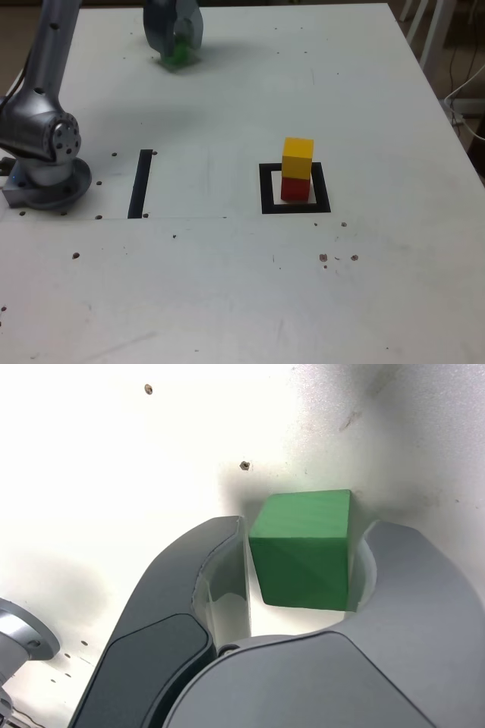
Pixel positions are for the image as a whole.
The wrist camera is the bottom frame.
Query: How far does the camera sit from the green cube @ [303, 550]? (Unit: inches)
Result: 4
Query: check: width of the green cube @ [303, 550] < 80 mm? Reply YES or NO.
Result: YES
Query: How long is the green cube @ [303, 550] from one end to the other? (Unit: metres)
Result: 0.06
